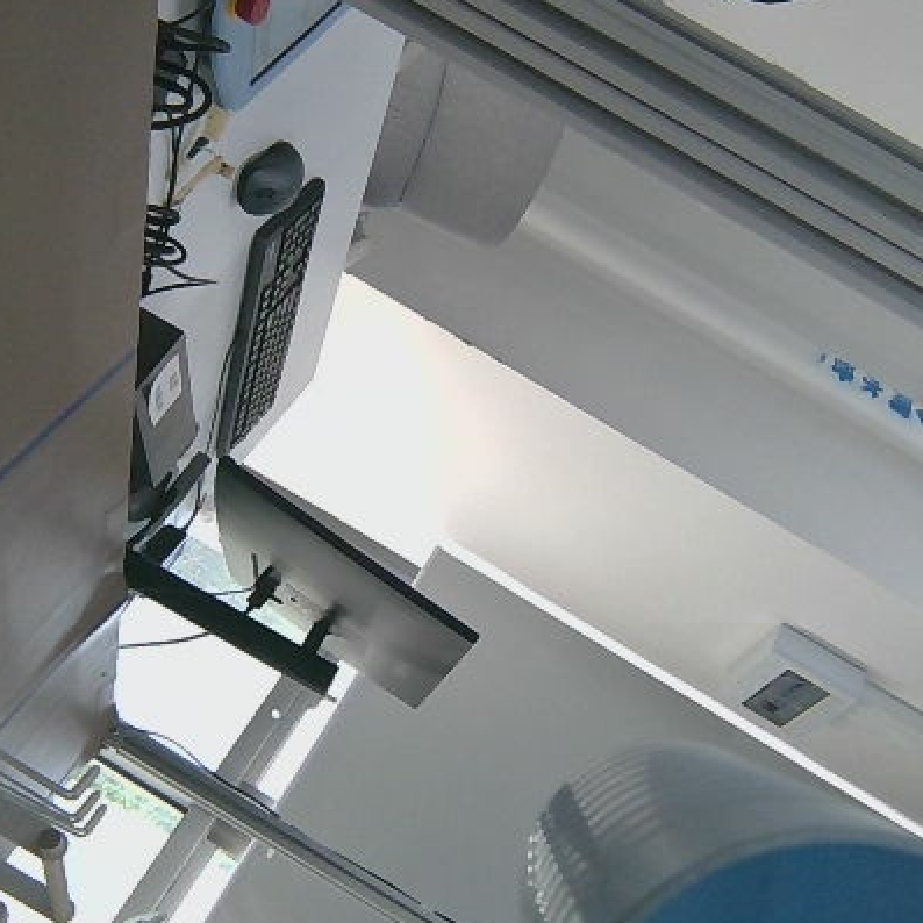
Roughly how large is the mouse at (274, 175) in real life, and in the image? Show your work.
Actual size ≈ 8.4 cm
Opposite edges: (242, 208), (297, 153)
Size in pixels = √((297 - 242)² + (208 - 153)²) = 78 px
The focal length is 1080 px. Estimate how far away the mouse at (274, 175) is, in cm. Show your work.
Distance from the camera = focal length × actual size / size in pixels = 1080 × 8.4 / 78 = 116.3 cm
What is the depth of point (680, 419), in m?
2.47
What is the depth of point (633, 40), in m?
0.45
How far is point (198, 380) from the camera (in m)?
1.32
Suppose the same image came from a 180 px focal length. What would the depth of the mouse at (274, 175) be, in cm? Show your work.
Distance from the camera = focal length × actual size / size in pixels = 180 × 8.4 / 78 = 19.4 cm
